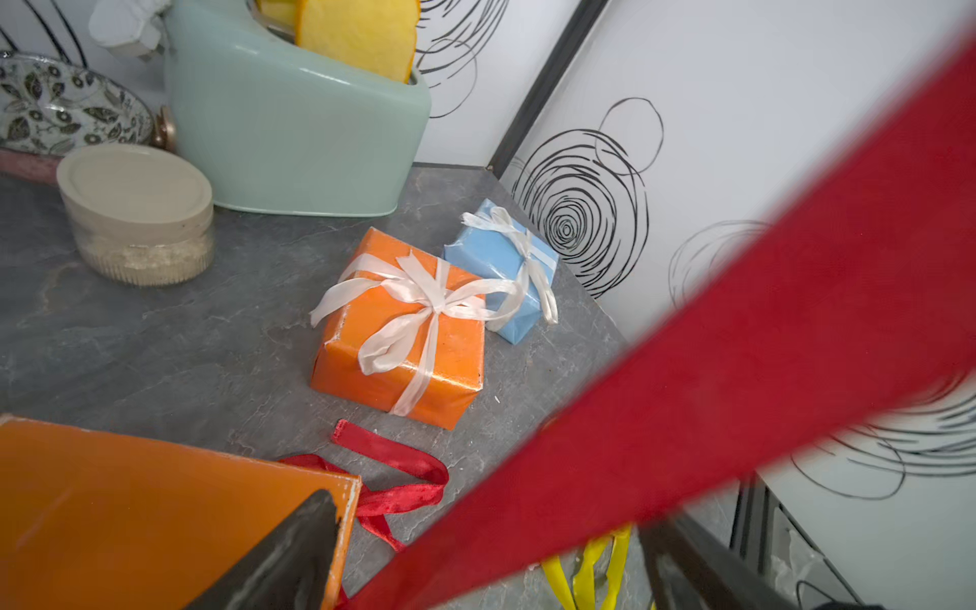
(1) If a strip of tape covers one side edge of the picture far enough to hide the jar but not the tied pale bow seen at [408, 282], which edge is it on: left or right?
Solution: left
(2) When the gripper slides sideways to push the tied pale bow, which side of the gripper trails, right or left, from the camera's view?
Solution: right
(3) Relative to the jar, is steering to the left a move away from or toward it?
Solution: toward
